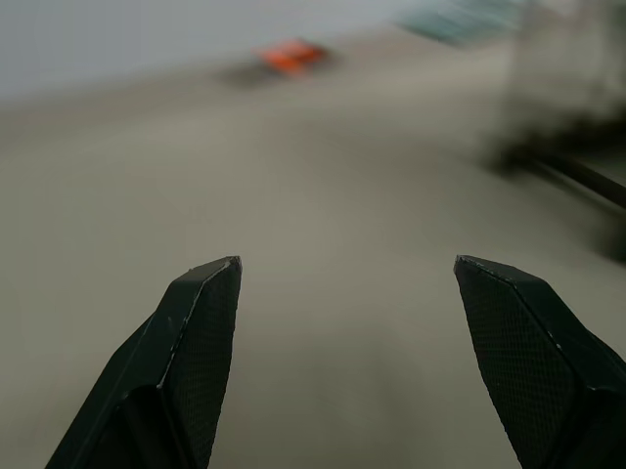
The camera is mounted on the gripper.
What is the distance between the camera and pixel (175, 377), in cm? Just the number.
6.0
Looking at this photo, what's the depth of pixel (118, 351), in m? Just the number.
0.062
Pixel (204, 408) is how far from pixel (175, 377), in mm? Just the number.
15
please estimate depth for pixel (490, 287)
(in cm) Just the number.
8.4
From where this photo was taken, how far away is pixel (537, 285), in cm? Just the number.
7.3
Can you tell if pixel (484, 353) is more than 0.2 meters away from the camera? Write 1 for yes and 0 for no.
0
